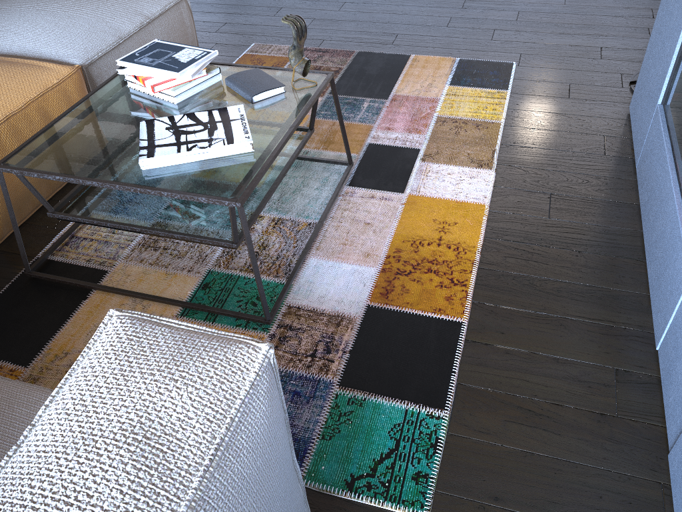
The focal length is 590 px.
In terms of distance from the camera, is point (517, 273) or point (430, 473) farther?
point (517, 273)

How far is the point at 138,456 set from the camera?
2.20 ft

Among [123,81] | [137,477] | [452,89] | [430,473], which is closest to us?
[137,477]

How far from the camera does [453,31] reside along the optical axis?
3.26 meters

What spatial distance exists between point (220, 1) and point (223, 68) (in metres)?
2.07

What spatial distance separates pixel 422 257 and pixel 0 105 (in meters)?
1.51

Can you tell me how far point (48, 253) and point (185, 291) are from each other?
52 cm

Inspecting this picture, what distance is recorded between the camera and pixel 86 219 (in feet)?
5.74

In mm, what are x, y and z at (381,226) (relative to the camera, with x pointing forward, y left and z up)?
(1994, -138, 113)

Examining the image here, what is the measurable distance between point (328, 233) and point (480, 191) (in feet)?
1.91

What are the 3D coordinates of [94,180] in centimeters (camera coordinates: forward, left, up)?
(156, 65, 21)

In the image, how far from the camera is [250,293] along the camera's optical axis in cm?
179

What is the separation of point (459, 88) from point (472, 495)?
6.41 feet

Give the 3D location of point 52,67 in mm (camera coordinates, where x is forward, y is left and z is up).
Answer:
(2234, 1090, 726)

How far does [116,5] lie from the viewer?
2700mm

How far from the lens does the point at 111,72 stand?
8.03ft

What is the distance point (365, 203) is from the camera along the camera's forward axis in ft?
6.88

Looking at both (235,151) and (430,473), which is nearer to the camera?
(430,473)

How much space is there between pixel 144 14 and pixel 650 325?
2.41 meters

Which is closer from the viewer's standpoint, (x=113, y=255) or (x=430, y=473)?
(x=430, y=473)

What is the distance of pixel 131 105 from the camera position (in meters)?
1.88

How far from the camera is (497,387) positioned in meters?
1.50

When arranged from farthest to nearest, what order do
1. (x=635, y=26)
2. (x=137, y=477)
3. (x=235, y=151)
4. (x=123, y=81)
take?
1. (x=635, y=26)
2. (x=123, y=81)
3. (x=235, y=151)
4. (x=137, y=477)
